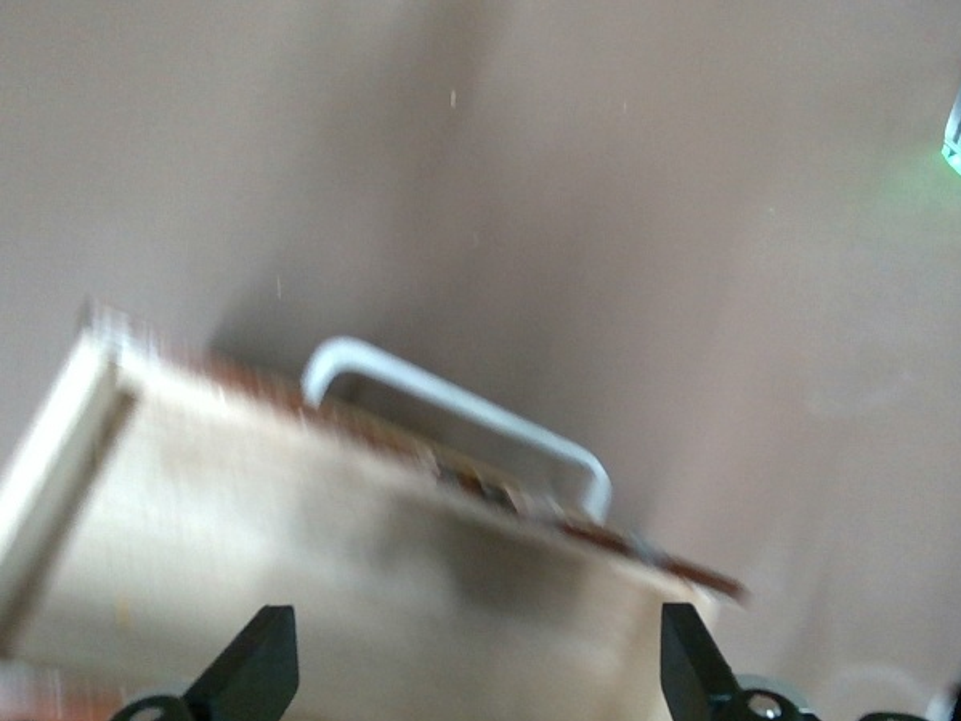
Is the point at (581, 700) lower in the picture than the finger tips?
Yes.

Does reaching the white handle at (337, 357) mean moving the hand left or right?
Left.

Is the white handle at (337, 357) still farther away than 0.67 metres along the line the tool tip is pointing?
No.

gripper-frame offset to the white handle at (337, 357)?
0.115 metres left, 0.063 metres up, 0.271 metres forward.

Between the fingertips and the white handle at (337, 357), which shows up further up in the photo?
The white handle at (337, 357).

